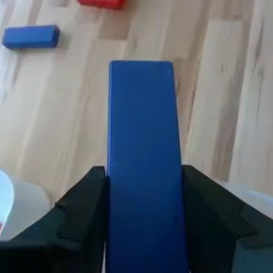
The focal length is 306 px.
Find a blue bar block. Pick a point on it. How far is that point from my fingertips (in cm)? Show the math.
Where the fingertips would meet: at (143, 183), depth: about 11.0 cm
Blue bar block: at (140, 165), depth: about 9.8 cm
Ahead = object depth - fingertip depth = 9.8 - 11.0 = -1.2 cm
Right of the fingertips: about -0.2 cm
Down from the fingertips: about -0.8 cm
Distance = sqrt(ahead^2 + right^2 + down^2) = sqrt((-1.2)^2 + (-0.2)^2 + (-0.8)^2) = 1.5 cm
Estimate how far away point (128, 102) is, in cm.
10.7
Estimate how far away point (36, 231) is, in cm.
6.2
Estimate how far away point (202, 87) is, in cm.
31.8
